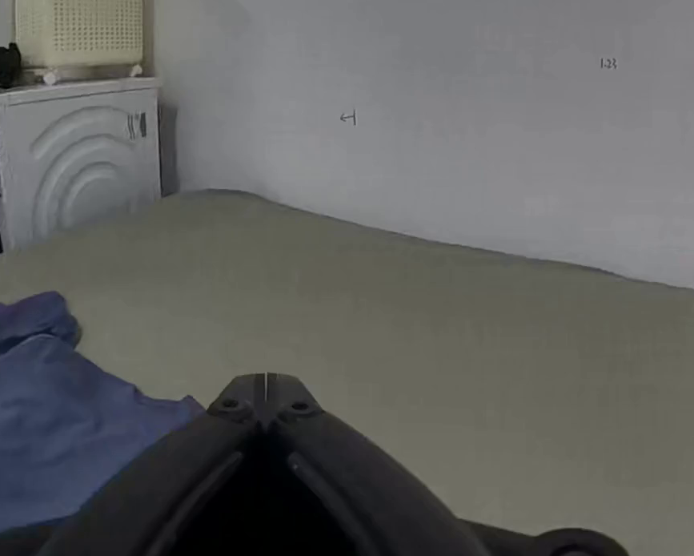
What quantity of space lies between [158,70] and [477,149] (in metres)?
1.093

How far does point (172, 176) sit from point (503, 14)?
119.0 cm

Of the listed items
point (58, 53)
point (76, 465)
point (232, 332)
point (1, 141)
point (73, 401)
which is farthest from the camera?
point (58, 53)

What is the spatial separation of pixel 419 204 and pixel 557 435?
0.755 metres

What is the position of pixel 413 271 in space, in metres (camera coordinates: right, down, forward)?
(0.138, -0.012, 0.945)

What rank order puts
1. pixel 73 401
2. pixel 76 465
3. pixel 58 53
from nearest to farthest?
pixel 76 465 < pixel 73 401 < pixel 58 53

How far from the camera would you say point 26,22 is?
956 millimetres

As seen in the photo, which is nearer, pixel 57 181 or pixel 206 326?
pixel 206 326

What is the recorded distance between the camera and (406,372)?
2.060 feet

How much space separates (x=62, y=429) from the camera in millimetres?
432

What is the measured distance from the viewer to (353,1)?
40.17 inches

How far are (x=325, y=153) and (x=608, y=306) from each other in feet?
2.675

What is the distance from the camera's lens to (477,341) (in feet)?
2.343

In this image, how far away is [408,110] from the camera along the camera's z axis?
108.4 centimetres

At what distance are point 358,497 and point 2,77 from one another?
1414 mm

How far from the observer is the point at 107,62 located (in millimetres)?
1133

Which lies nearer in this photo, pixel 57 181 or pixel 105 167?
pixel 57 181

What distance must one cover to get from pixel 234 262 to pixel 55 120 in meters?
0.602

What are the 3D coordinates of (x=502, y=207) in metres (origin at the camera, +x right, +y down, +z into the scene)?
(0.386, -0.159, 1.084)

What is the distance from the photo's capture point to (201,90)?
1312 millimetres

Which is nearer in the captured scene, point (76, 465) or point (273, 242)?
point (76, 465)

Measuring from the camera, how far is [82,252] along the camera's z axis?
0.842m

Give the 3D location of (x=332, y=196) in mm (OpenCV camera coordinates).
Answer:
(-39, -227, 1263)
